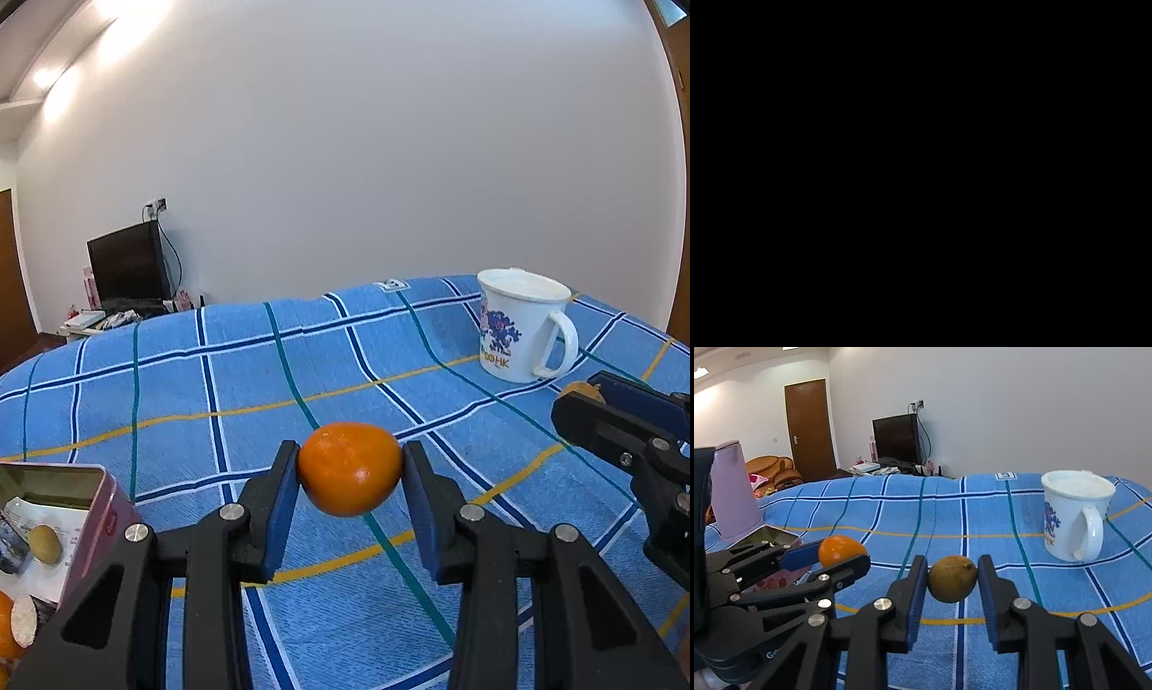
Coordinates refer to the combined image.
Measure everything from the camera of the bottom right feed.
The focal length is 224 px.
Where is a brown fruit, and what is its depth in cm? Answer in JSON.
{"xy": [953, 578], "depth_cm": 11.3}
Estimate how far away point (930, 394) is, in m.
1.689
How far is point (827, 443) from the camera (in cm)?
389.3
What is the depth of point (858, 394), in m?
2.636
